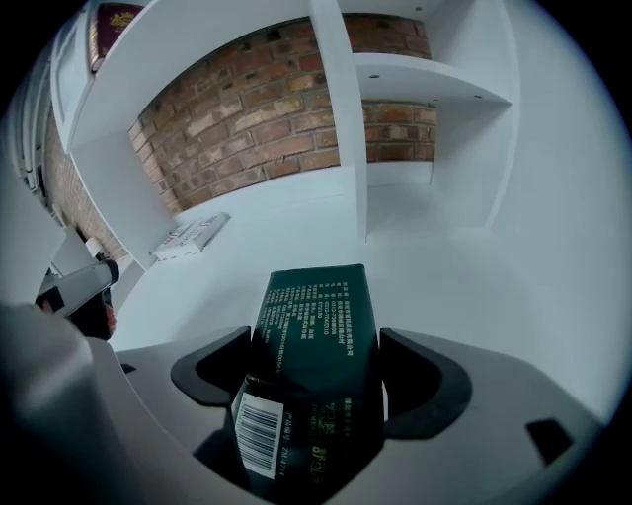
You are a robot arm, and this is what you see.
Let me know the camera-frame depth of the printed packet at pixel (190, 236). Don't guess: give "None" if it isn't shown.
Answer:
About 0.37 m.
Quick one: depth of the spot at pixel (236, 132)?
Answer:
About 0.35 m.
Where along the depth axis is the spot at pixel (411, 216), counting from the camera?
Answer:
About 0.26 m.
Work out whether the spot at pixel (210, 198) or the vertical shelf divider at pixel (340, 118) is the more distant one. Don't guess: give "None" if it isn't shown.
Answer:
The spot at pixel (210, 198).
